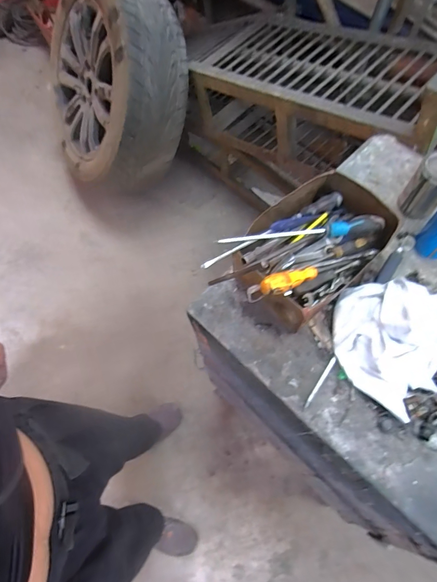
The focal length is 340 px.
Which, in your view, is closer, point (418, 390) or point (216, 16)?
point (418, 390)

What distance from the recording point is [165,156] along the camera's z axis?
134.5 centimetres

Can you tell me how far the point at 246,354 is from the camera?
591mm

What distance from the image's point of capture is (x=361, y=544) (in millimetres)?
1019

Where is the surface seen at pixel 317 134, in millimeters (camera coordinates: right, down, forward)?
(415, -644, 1463)

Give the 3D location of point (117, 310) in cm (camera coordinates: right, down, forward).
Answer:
(-43.0, 9.0, 144.7)

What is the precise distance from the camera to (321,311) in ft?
1.99

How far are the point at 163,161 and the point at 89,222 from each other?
50.4cm

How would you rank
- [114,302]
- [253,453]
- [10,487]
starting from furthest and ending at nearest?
[114,302] → [253,453] → [10,487]

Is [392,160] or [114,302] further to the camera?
[114,302]

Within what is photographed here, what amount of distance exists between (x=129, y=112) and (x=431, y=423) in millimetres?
1228

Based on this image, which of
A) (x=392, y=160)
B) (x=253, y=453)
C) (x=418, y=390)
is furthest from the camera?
(x=253, y=453)

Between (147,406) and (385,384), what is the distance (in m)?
0.96

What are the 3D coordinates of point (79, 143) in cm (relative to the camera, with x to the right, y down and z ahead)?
(-57.2, -60.1, 147.6)

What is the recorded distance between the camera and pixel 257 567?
3.418 feet

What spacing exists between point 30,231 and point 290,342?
149.6 cm

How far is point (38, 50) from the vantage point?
6.751 feet

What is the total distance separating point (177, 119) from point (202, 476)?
129.8cm

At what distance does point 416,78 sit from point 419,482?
1088mm

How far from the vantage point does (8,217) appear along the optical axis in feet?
5.47

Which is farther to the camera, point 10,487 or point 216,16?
point 216,16

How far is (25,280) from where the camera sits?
1.51m

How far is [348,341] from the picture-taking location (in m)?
0.55
